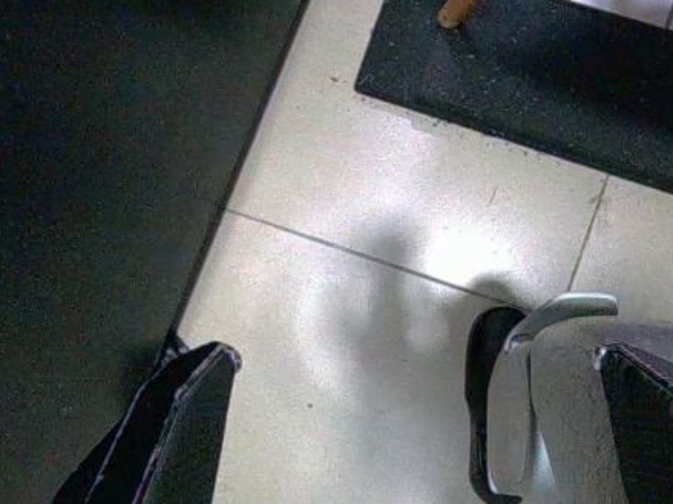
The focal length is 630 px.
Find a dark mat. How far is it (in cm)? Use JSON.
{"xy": [618, 89], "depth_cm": 57.8}
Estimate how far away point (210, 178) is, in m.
0.57
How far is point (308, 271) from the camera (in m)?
0.62
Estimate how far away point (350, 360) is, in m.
0.62
